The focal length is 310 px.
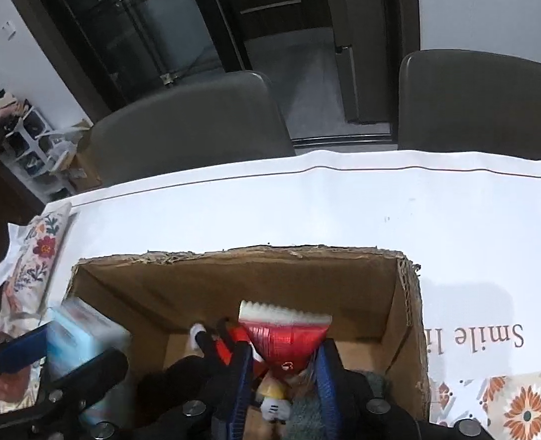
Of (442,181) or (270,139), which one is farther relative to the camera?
(270,139)

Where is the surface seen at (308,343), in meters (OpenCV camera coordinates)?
(0.015, 0.047, 0.110)

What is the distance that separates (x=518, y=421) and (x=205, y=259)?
11.80 inches

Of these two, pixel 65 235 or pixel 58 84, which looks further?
pixel 58 84

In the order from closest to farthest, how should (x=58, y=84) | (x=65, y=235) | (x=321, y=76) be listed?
(x=65, y=235) → (x=58, y=84) → (x=321, y=76)

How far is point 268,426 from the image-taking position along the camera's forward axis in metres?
0.224

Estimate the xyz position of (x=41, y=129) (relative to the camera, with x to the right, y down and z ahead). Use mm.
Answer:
(-1279, -567, 1321)

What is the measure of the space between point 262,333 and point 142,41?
1491mm

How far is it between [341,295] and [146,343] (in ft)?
0.655

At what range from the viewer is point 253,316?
116 mm

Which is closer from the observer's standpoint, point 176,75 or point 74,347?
point 74,347

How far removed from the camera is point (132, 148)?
1.630 feet

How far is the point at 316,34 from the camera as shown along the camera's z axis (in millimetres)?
2598

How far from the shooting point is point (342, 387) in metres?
0.081

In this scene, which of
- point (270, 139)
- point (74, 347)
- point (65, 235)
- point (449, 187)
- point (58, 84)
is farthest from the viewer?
point (58, 84)

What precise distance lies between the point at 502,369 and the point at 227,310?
0.845ft

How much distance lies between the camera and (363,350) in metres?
0.241

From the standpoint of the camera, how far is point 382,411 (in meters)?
0.066

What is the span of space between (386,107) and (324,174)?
1299mm

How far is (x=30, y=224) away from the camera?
0.470 m

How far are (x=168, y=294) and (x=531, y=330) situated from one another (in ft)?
1.112

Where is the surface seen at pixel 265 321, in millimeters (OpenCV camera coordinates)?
(-2, 39, 114)

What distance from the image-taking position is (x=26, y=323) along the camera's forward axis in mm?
397
